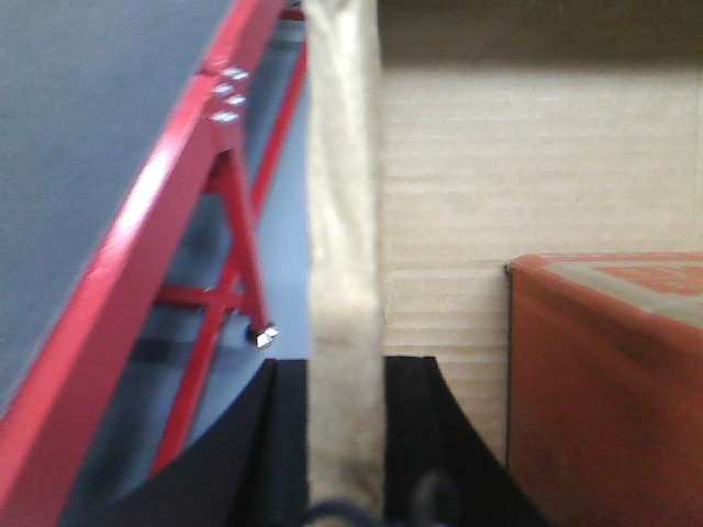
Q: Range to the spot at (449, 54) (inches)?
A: 9.7
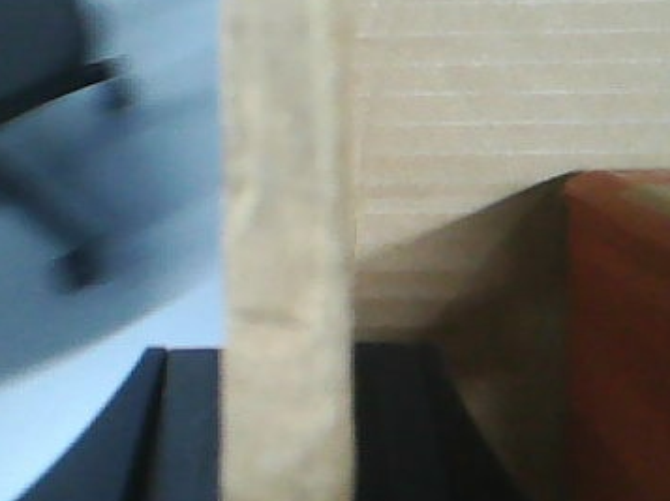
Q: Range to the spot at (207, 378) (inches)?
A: 3.9
